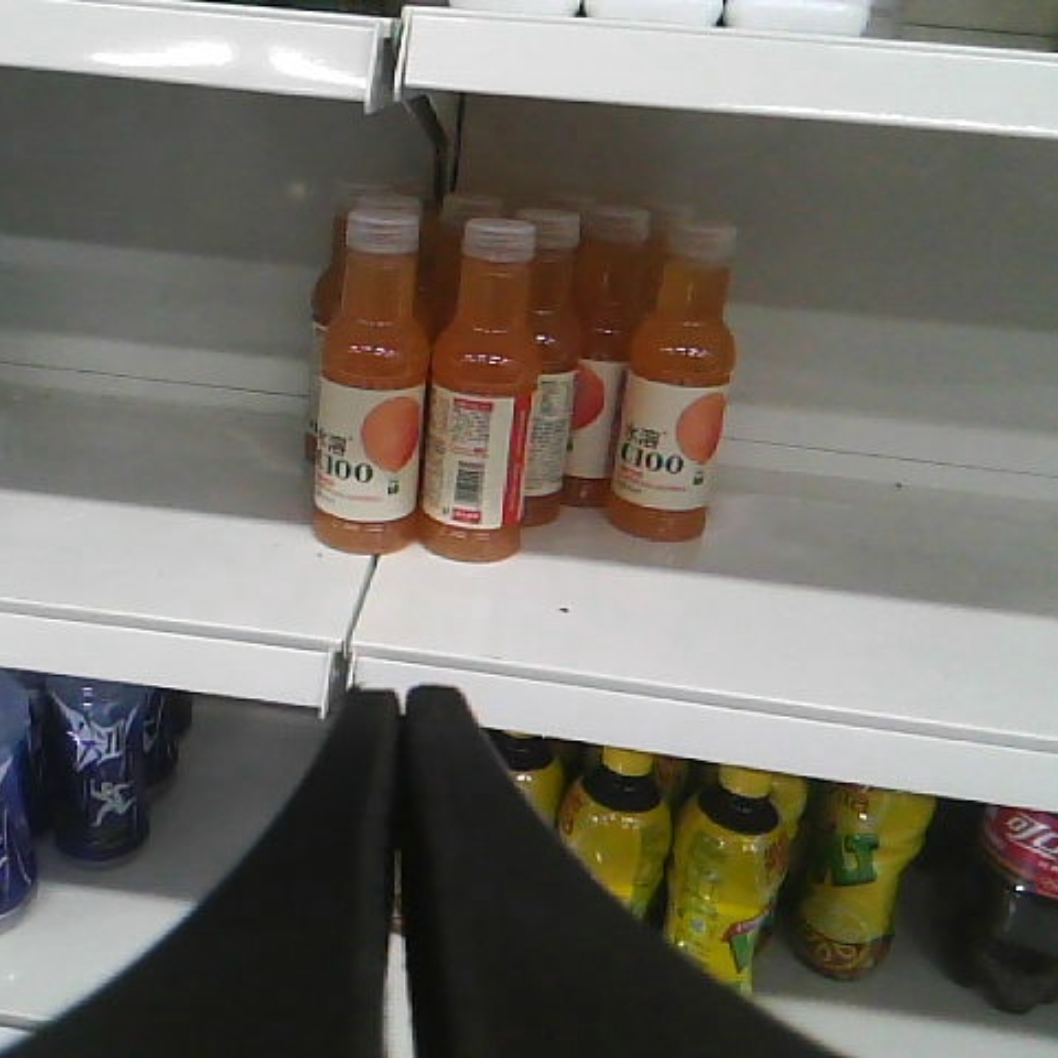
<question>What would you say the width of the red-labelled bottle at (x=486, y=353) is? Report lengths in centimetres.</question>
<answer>Approximately 5.8 centimeters</answer>
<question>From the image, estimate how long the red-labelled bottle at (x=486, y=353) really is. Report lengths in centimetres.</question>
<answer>Approximately 19.7 centimeters</answer>
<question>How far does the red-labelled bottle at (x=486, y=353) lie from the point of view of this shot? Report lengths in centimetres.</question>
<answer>Approximately 61.2 centimeters</answer>
